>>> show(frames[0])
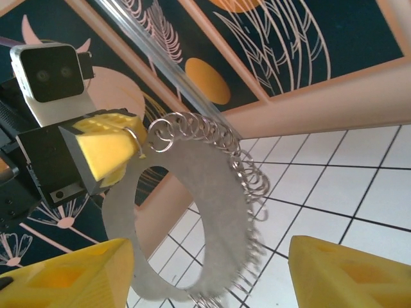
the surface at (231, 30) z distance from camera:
22.0 inches
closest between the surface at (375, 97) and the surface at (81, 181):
the surface at (81, 181)
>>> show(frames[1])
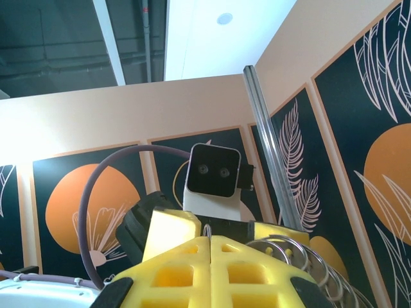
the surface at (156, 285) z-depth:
2.6 inches
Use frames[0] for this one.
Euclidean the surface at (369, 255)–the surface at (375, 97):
19.5 inches
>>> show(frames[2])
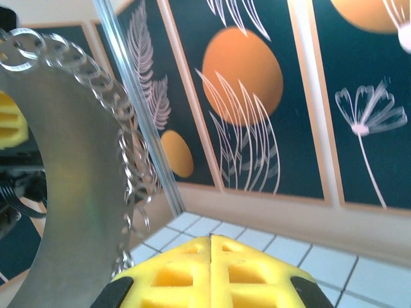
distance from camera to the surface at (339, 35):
16.9 inches
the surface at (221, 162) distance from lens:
29.9 inches
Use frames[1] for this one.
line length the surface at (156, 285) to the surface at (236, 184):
6.1 inches
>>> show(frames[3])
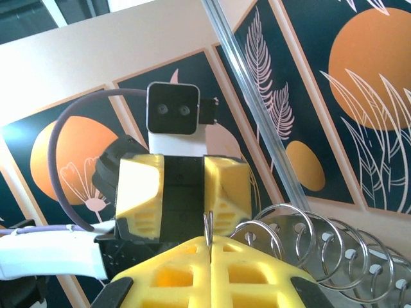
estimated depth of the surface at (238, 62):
33.6 inches
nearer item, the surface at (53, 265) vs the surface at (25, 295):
the surface at (53, 265)
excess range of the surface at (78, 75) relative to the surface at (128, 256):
18.5 inches
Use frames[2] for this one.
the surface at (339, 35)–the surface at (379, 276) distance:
17.8 inches
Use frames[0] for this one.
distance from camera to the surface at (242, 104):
30.0 inches
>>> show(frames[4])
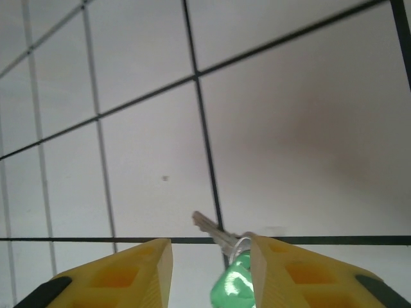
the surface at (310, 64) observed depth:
4.8 inches
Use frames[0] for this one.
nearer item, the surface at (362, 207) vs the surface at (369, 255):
the surface at (369, 255)
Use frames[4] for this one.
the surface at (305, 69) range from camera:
4.8 inches
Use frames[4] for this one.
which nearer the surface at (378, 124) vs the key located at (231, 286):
the surface at (378, 124)
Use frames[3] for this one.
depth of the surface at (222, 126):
34.0 inches
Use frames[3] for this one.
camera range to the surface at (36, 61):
28.3 inches
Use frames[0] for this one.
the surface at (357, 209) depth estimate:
15.4 inches
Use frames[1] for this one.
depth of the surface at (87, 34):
97.3 inches
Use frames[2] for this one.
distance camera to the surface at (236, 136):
26.7 inches
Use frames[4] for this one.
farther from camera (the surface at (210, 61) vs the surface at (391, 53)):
the surface at (210, 61)
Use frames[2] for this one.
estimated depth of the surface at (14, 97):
5.1 inches
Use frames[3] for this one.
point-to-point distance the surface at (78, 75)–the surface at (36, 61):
4.5 inches
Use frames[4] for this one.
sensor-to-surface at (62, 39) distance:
9.2 inches
